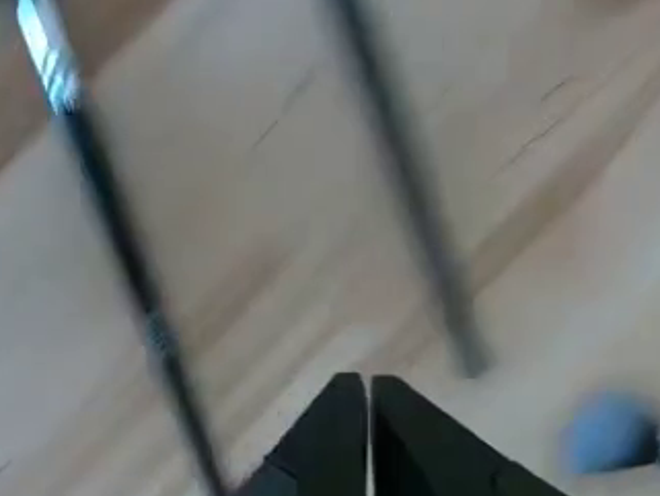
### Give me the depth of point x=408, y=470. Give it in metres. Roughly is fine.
0.08 metres

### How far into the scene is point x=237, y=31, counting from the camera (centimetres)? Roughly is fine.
14 centimetres

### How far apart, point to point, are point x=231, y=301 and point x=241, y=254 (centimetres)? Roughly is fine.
1 centimetre

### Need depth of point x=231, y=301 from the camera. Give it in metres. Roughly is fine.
0.15 metres

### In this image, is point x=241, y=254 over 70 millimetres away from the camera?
yes

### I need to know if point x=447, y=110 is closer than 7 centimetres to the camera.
no

